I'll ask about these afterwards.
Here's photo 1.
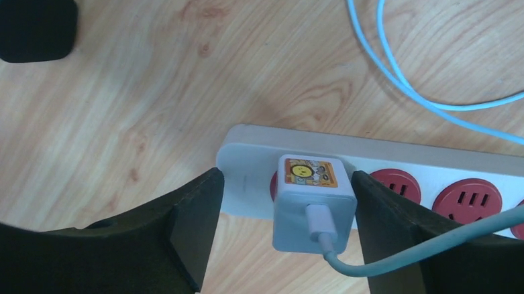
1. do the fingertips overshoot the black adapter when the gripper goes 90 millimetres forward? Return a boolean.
True
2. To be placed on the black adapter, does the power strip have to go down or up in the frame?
up
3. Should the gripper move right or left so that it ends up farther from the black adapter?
right
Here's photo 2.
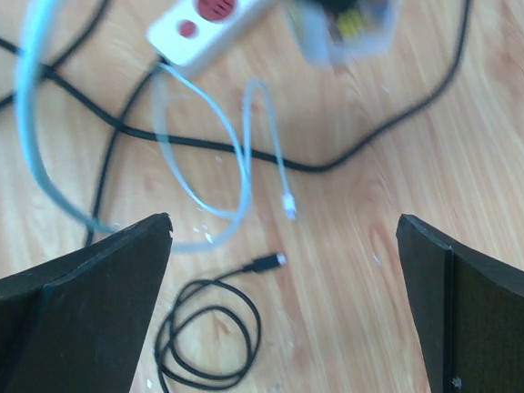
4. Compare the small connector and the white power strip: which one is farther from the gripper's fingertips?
white power strip
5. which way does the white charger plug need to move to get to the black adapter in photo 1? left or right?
left
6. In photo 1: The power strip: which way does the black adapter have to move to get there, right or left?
right
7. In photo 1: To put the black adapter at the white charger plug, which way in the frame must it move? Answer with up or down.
down
